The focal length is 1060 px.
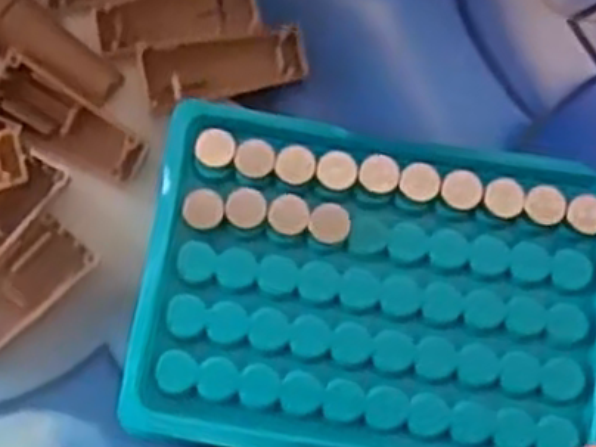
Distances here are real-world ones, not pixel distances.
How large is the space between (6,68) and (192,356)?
0.104 meters

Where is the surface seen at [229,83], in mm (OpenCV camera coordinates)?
(-21, -43, 329)

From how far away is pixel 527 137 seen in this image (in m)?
0.334

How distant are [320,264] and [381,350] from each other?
0.096 ft

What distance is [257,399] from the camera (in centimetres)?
29.1

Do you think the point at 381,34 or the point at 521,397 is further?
the point at 381,34

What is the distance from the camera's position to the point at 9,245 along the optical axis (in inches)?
11.91

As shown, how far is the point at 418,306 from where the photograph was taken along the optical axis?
0.301 m

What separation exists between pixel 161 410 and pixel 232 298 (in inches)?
1.44

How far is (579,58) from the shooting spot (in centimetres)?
34.1

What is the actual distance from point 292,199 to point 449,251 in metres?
0.047

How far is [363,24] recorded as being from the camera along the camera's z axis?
339 mm

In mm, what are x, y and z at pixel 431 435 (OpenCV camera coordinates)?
(36, 58, 292)

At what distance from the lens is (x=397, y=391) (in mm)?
294

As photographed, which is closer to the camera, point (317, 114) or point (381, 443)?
point (381, 443)

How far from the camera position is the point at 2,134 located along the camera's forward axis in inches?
11.86

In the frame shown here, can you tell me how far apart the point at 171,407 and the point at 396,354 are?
63 mm

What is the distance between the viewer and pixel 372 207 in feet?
1.018

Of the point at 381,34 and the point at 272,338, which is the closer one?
the point at 272,338

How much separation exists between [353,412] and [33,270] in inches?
3.91

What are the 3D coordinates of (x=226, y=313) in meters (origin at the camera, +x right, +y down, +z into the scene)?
(-0.020, 0.025, 0.296)
